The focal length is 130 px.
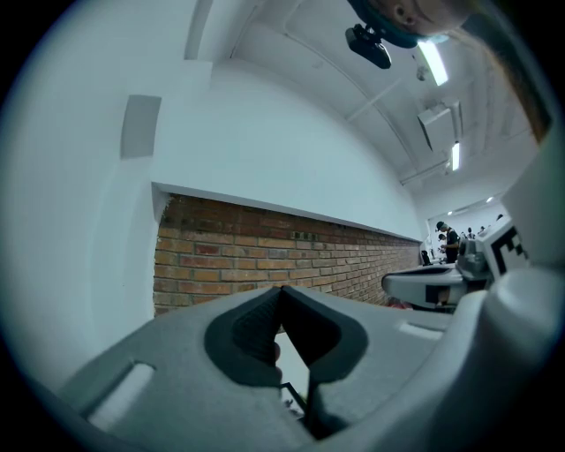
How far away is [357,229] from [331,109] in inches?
65.64

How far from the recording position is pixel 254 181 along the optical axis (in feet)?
1.90

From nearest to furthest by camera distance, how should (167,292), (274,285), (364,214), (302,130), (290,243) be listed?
(167,292) → (274,285) → (290,243) → (302,130) → (364,214)

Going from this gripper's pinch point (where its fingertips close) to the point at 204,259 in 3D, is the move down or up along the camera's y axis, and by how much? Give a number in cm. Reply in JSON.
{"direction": "down", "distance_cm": 10.9}

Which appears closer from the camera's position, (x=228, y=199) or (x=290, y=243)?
(x=228, y=199)

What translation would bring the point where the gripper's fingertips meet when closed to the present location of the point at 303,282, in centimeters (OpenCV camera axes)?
(12.3, 30.7, 64.2)

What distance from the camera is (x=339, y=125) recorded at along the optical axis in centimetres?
135.6

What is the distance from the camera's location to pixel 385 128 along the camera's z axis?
5.645 ft

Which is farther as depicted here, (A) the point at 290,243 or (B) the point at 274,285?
(A) the point at 290,243

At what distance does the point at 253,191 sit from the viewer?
56.8cm

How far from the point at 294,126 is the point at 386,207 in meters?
1.48

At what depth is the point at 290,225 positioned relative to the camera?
0.81 metres

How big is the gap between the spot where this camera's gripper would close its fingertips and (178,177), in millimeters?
551

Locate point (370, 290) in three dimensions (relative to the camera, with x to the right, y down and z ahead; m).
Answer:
(0.881, 0.675, 1.092)

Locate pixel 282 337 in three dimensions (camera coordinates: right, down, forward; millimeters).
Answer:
(4, 582, 551)

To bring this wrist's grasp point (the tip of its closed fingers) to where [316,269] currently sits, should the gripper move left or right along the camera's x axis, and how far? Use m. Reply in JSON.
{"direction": "right", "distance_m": 0.221}

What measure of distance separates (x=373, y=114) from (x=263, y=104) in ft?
6.64

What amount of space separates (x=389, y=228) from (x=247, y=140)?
5.671ft

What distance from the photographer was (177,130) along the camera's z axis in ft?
1.39

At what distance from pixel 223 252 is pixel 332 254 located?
29.02 inches

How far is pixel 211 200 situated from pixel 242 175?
0.681 ft

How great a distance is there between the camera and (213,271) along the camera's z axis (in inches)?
21.36

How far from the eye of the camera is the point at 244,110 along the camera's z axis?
0.64m

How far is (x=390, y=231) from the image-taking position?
1.35 m

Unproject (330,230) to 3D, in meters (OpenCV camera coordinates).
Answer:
(0.377, 0.061, 0.984)

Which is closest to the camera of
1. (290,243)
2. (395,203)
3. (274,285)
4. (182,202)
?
(182,202)

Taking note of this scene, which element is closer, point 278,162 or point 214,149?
point 214,149
